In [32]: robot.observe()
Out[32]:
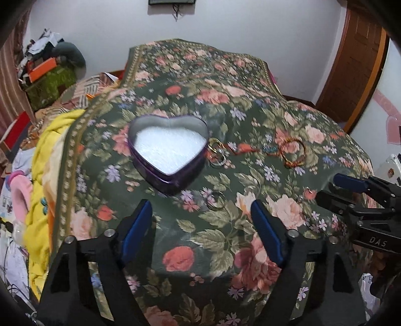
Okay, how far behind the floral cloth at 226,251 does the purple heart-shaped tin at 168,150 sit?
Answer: Roughly 4.3 cm.
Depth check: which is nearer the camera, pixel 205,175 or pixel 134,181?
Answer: Pixel 134,181.
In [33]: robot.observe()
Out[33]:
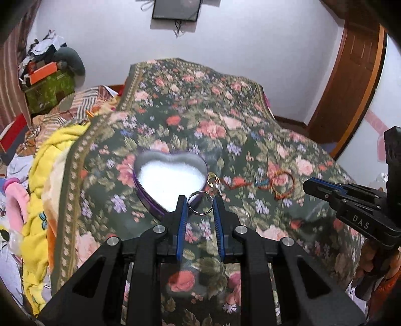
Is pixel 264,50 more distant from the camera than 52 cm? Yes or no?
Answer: Yes.
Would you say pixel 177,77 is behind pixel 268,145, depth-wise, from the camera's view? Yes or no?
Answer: Yes.
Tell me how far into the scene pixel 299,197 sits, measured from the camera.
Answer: Roughly 23.5 cm.
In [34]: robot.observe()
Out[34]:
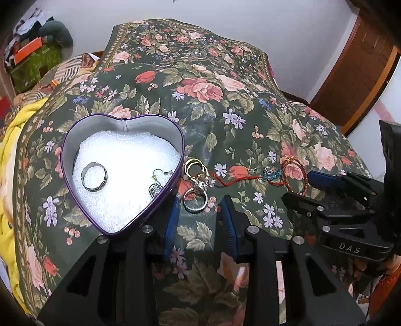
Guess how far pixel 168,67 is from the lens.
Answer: Roughly 19.7 cm.
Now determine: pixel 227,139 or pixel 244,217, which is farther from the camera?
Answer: Pixel 227,139.
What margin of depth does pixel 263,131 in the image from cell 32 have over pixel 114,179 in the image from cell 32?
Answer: Roughly 9.8 cm.
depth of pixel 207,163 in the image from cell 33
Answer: Roughly 25.8 cm.
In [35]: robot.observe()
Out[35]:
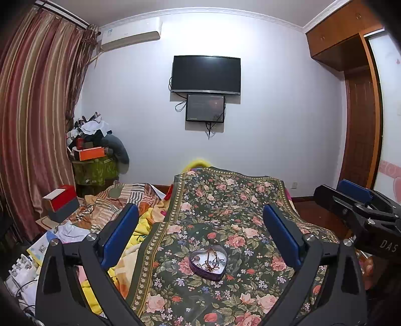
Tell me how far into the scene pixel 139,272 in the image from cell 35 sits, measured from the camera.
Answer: Roughly 31.6 cm.
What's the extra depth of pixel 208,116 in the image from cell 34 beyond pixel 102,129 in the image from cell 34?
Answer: Roughly 4.2 cm.
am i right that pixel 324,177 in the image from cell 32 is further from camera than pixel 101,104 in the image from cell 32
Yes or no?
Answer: No.
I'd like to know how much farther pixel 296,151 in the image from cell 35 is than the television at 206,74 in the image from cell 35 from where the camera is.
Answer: Roughly 22.5 cm.
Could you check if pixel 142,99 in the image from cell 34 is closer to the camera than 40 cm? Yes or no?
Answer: Yes.
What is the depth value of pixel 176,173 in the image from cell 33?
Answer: Roughly 20.6 cm.
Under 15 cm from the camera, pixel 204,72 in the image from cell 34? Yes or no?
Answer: No.
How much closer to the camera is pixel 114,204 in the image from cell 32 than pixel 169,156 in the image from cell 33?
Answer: 8.6 cm.
